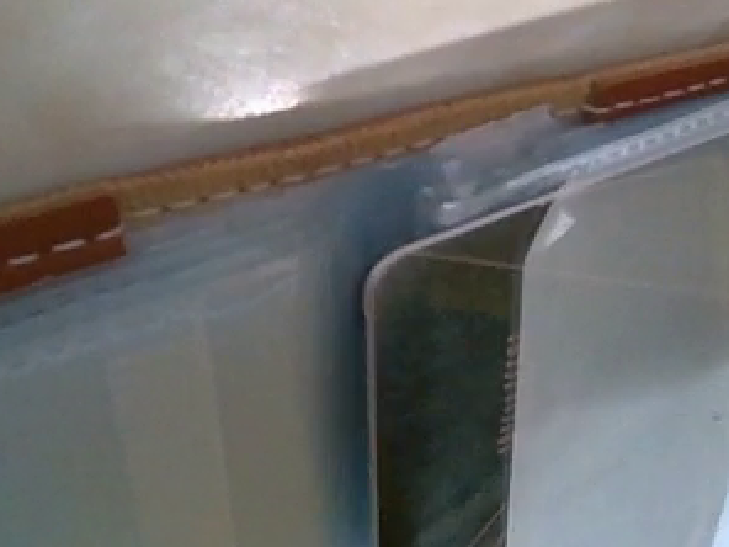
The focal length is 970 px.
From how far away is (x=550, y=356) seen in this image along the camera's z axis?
0.098 meters

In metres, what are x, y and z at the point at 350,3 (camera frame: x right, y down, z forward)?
(-0.001, -0.020, 0.073)

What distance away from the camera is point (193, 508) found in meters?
0.089

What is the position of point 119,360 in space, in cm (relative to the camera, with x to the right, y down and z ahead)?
(-1.9, 0.7, 7.7)

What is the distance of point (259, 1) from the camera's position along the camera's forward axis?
0.228 ft

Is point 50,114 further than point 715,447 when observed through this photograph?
No

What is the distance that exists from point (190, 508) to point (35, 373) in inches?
0.89

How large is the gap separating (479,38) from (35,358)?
0.143 feet

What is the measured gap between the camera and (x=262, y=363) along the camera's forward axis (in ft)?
0.280

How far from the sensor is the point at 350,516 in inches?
3.97

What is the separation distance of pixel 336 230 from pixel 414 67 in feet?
0.049

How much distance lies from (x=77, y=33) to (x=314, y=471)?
0.049 meters

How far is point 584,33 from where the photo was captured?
0.284 ft

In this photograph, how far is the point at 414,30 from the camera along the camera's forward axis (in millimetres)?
77

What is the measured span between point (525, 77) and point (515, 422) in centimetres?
3.5

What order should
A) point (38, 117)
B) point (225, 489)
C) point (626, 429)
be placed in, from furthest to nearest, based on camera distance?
point (626, 429), point (225, 489), point (38, 117)

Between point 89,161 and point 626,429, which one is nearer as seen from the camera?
point 89,161

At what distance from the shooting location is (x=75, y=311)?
73 mm

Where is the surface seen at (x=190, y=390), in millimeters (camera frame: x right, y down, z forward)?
(-15, 10, 82)

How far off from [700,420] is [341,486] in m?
0.052

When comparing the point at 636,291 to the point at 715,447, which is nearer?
the point at 636,291

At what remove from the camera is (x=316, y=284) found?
3.30 inches

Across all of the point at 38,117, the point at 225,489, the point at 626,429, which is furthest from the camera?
the point at 626,429
